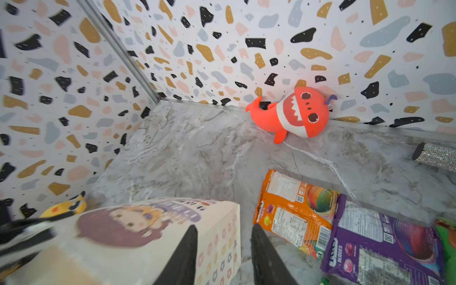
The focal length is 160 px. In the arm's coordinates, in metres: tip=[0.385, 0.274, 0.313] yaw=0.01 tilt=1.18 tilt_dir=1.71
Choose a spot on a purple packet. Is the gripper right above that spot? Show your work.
Purple packet: pixel (385, 250)
Where the gripper would land: (266, 267)
Offset right in the image ~ 0.193 m
Offset up in the image ~ 0.014 m
Image right, in the arm's axes = (cos(yaw), sin(yaw)) = (cos(0.01), sin(0.01)) = (1.000, 0.010)
Image up, in the arm's axes = (-sin(yaw), cos(yaw)) = (-0.010, 1.000)
Move = offset right * image right + offset up * image up = 0.193 * (1.000, 0.010) + 0.014 * (-0.010, 1.000) = (0.193, 0.016) m
New position = tip + move = (0.385, 0.274) + (0.193, 0.016) = (0.578, 0.290) m
Length of the move = sqrt(0.193**2 + 0.016**2) = 0.194 m
Lined up (within 0.02 m)? 0.194 >= 0.02, so no
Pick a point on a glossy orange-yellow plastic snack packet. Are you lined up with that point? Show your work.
Glossy orange-yellow plastic snack packet: pixel (295, 213)
Where the gripper would land: (266, 267)
Offset right in the image ~ 0.074 m
Offset up in the image ~ 0.079 m
Image right, in the arm's axes = (cos(yaw), sin(yaw)) = (cos(0.01), sin(0.01)) = (1.000, 0.010)
Image up, in the arm's axes = (-sin(yaw), cos(yaw)) = (-0.010, 1.000)
Move = offset right * image right + offset up * image up = 0.074 * (1.000, 0.010) + 0.079 * (-0.010, 1.000) = (0.073, 0.080) m
New position = tip + move = (0.385, 0.274) + (0.073, 0.080) = (0.458, 0.354) m
Length of the move = sqrt(0.073**2 + 0.080**2) = 0.108 m
Lined up (within 0.02 m)? 0.108 >= 0.02, so no
